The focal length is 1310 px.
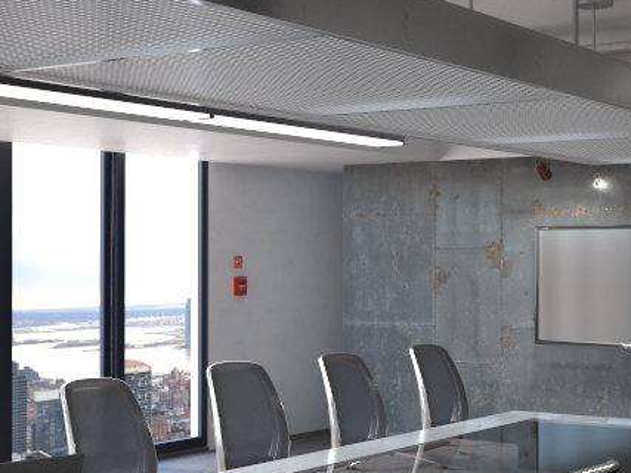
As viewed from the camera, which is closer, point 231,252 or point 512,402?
point 512,402

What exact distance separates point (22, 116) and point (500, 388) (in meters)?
4.87

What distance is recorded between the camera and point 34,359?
397 inches

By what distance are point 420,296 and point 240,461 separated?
5.09 metres

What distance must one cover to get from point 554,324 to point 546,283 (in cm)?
34

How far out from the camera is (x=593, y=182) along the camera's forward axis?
34.2ft

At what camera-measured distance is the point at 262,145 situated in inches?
388

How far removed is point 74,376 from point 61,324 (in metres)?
0.44

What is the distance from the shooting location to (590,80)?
4965mm

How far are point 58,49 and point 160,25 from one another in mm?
542

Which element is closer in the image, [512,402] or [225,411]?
[225,411]

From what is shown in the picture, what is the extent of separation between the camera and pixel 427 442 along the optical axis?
22.0 feet

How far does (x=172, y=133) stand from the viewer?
29.4 ft

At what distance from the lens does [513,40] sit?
4.44 metres

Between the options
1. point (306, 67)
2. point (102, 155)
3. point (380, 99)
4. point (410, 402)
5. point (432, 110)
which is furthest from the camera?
point (410, 402)

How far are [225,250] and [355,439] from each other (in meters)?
4.92

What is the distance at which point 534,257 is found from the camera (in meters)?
10.7

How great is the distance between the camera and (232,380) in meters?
6.56

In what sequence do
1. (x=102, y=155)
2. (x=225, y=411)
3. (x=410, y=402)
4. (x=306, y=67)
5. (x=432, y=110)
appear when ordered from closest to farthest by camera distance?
1. (x=306, y=67)
2. (x=432, y=110)
3. (x=225, y=411)
4. (x=102, y=155)
5. (x=410, y=402)

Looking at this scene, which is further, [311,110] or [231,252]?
[231,252]

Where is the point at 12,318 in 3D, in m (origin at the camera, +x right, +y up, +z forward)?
(-2.27, -0.62, 9.91)

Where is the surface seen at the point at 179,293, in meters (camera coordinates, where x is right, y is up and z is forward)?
(-1.17, -0.49, 11.36)

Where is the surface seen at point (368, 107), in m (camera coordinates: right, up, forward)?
(0.22, 0.53, 5.41)
